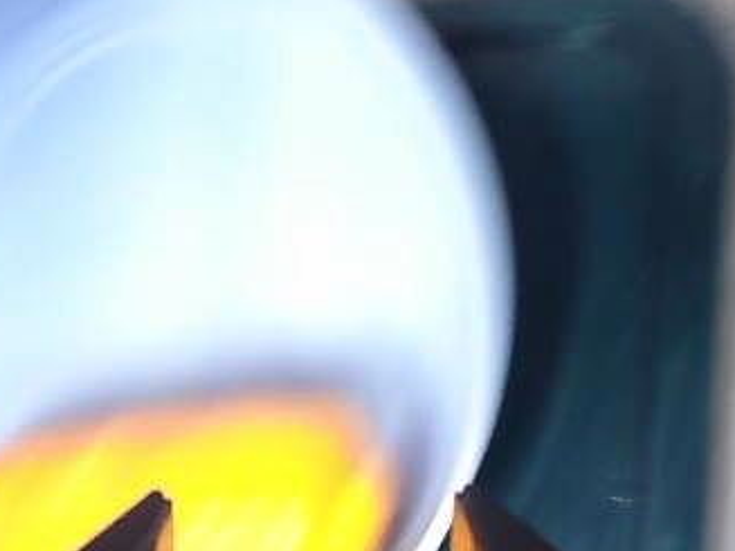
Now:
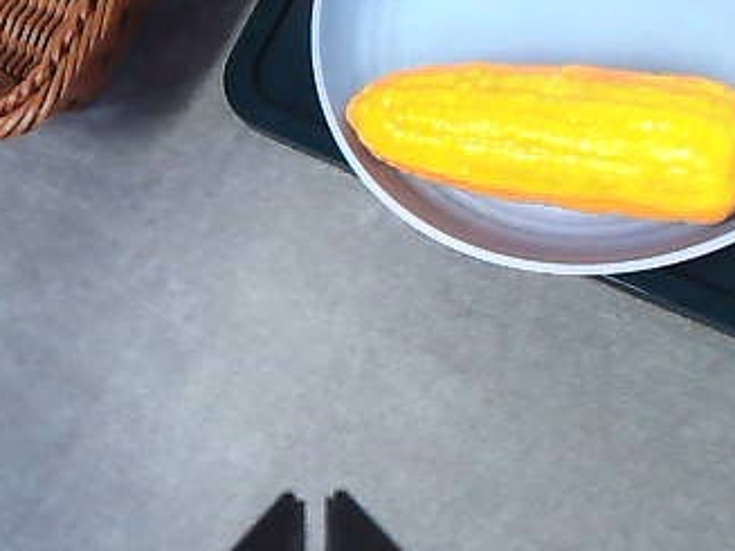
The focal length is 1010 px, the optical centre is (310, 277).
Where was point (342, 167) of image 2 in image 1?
out of view
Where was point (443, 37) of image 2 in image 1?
[12, 374]
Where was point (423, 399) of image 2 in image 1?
out of view
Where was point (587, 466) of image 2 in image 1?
out of view
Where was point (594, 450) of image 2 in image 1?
out of view
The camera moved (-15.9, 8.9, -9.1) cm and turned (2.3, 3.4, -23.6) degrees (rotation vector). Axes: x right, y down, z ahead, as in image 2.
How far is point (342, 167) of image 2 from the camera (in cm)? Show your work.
Match in image 1: out of view, so can't triangulate
Depth ≈ 38.5 cm
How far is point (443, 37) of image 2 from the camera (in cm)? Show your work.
Match in image 1: (12, 374)
Lens distortion: small
Without the rotation = (12, 374) rotated by (-2.3, -3.4, 23.6) degrees = (-76, 273)
Shift in x = -76 − 443 = -519 px
Pixels from centre = -76 − 310 = -386 px
Depth = (focal length × move right − pixels from centre × move ahead) / shift = (1010 × (-15.9) − (-386) × (-9.1)) / (-519) = (-16059 − 3512.6) / (-519) = -19571.6 / (-519) = 37.7 cm
